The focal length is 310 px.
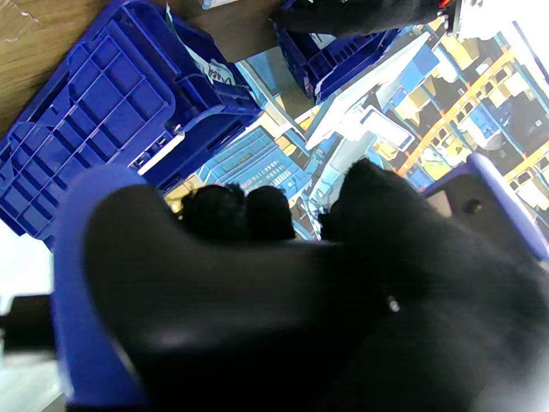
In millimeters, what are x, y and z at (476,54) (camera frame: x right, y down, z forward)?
(676, -508, 1067)

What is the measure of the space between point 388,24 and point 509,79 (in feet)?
3.42

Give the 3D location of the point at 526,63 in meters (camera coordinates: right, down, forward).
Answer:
(0.899, -0.511, 1.141)

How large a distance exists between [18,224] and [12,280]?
0.14 m

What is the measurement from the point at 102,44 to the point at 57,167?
0.14 m

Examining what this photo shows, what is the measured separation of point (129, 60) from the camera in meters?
0.26

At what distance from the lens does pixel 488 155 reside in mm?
944

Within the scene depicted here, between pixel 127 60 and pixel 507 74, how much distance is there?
127.7 cm

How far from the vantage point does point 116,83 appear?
0.886 ft

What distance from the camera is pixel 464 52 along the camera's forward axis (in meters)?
1.05

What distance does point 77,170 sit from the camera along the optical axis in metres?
0.31

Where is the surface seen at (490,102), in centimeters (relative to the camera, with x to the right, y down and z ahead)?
(68.8, -33.1, 102.0)

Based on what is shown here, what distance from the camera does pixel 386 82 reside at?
0.90 meters

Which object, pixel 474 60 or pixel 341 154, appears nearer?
pixel 341 154

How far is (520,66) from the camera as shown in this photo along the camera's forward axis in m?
1.12

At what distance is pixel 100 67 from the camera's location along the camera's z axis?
0.870 feet

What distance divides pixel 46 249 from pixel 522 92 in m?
1.42

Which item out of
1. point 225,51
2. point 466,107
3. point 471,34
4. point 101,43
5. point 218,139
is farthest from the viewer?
point 466,107

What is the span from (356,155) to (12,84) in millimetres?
659

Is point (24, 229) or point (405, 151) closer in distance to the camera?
point (24, 229)

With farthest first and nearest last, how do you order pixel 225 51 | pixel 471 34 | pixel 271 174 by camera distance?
pixel 271 174 → pixel 225 51 → pixel 471 34

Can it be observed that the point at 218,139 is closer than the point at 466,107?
Yes

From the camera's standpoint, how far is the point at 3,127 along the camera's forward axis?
340mm
